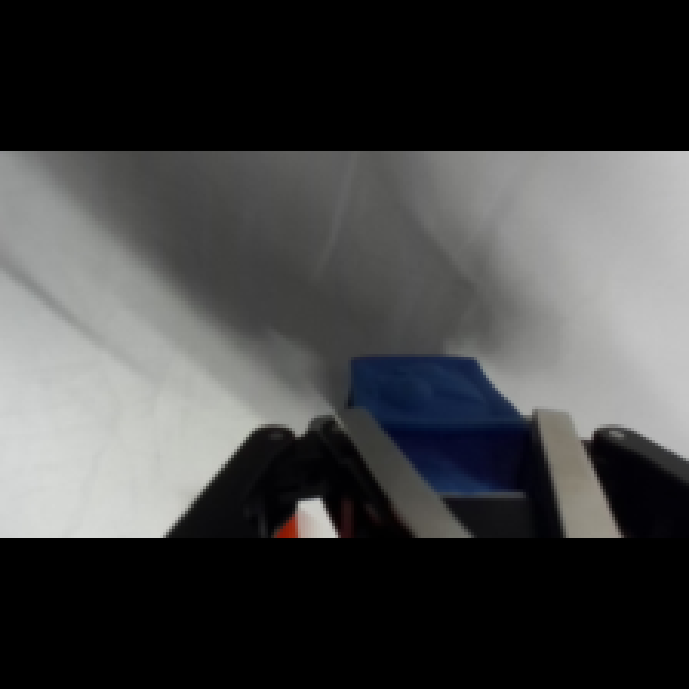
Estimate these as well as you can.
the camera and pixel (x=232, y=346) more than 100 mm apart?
yes
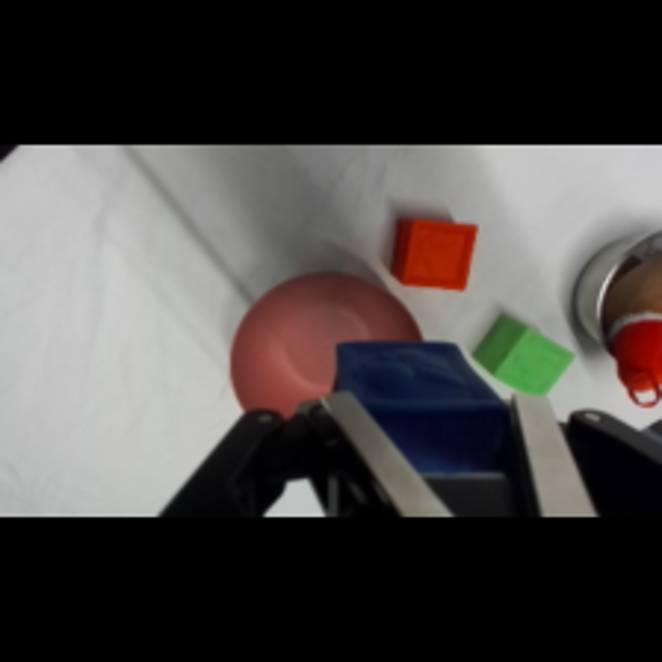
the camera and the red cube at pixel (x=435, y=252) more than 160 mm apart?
yes
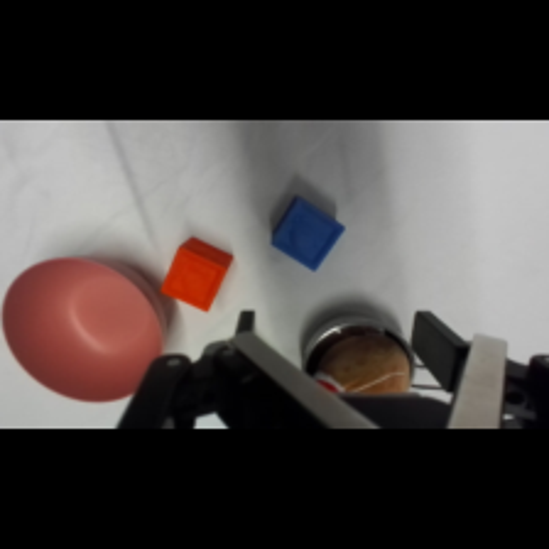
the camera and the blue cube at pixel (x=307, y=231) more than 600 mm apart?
no
